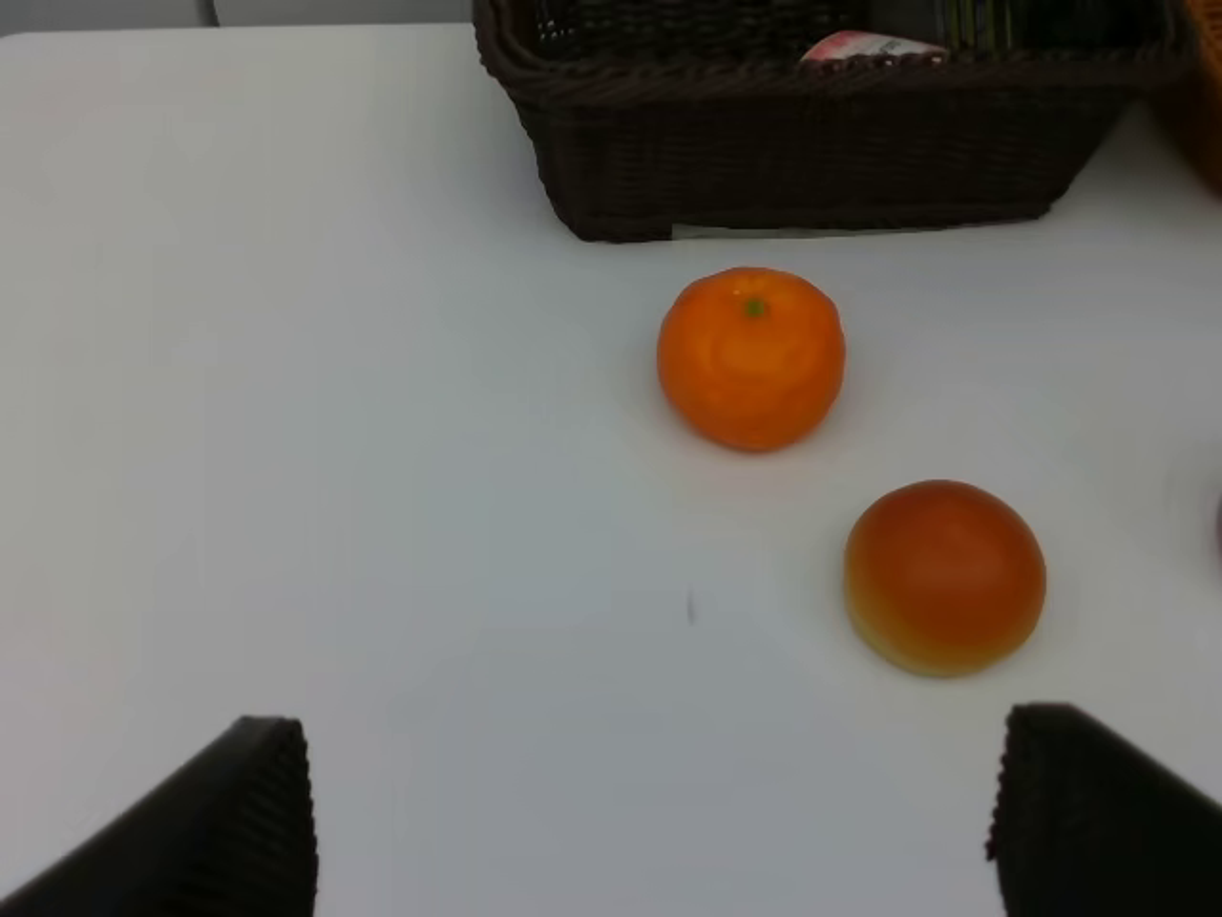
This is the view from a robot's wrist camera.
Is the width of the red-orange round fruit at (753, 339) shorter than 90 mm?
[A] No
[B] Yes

B

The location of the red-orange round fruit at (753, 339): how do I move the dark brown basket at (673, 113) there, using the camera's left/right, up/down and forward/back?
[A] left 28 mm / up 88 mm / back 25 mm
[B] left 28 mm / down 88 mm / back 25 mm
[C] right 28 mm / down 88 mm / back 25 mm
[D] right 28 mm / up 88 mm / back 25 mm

C

